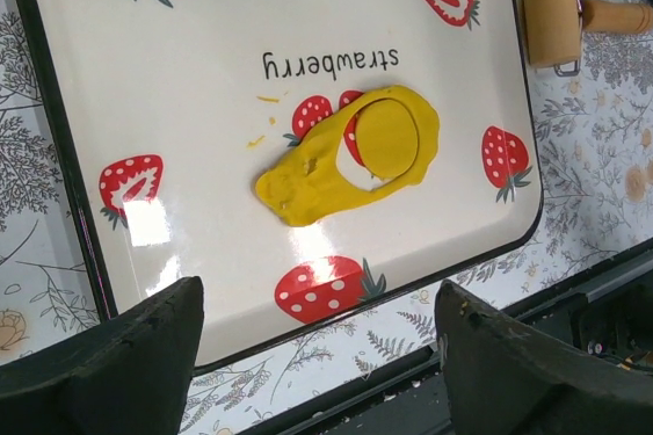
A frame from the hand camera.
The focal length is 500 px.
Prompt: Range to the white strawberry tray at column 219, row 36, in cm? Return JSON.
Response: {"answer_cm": 29.0}

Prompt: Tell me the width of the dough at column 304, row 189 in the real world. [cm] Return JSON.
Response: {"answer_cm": 6.6}

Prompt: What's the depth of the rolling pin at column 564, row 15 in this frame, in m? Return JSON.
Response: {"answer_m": 0.405}

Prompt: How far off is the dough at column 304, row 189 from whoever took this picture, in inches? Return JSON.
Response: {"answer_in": 12.3}

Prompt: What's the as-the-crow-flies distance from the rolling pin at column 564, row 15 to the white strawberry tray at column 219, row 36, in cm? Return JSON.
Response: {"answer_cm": 28.9}

